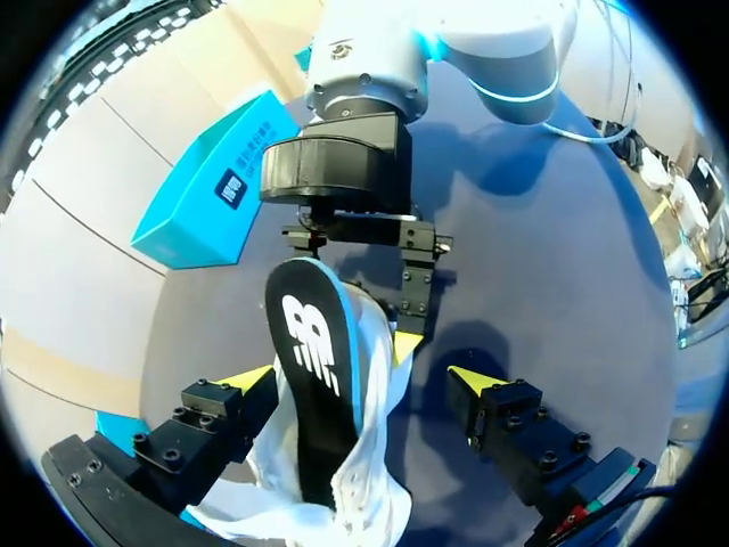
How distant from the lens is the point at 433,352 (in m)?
0.203

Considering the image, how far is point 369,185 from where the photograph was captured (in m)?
0.103

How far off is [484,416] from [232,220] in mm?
401

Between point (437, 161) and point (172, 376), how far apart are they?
0.579 m

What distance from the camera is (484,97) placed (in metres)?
0.165

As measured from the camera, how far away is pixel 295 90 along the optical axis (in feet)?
6.059

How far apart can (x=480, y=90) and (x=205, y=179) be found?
1.217 feet

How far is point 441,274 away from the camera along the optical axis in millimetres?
231

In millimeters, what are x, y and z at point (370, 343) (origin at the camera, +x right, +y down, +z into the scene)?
(5, 38, 141)

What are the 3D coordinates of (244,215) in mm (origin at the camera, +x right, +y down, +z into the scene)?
(-200, -107, 364)

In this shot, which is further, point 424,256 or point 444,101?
point 444,101

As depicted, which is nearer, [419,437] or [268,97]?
[419,437]

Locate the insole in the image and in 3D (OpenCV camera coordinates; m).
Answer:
(311, 354), at (-0.029, 0.043, 0.129)

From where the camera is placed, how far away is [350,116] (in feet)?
0.421

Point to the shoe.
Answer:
(366,491)

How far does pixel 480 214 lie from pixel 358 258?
148mm

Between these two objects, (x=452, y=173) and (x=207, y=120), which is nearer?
(x=452, y=173)

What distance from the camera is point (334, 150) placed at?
93mm

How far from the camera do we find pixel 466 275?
22.0cm
